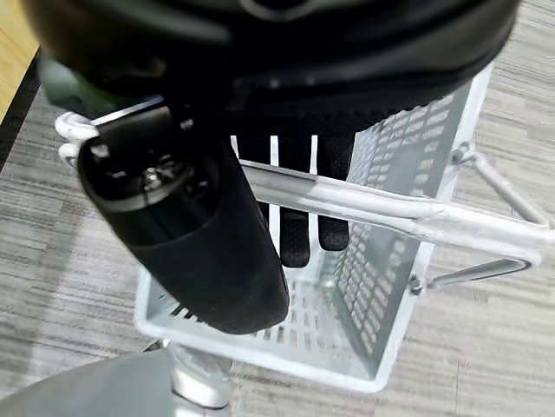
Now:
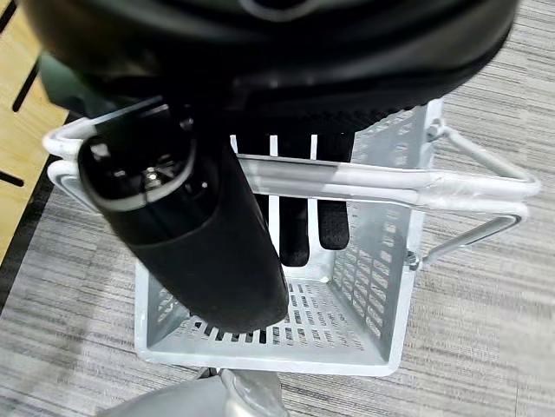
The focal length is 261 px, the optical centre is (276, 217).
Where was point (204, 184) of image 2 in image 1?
on the gripper
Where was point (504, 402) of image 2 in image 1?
[449, 388]
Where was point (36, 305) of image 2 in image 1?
out of view
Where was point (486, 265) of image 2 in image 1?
[432, 263]
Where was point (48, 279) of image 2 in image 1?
out of view
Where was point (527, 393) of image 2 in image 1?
[469, 379]
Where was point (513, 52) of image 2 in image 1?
hidden
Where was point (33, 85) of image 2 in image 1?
out of view
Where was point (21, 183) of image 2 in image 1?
out of view
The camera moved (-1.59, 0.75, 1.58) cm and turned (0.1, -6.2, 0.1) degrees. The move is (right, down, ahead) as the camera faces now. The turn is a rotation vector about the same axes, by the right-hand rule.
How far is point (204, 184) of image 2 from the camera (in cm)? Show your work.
Match in image 1: it moves with the camera, so can't triangulate
Depth by eye ~ 5.9 cm
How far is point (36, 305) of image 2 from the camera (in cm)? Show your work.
Match in image 1: out of view, so can't triangulate
Depth by eye ~ 61.9 cm
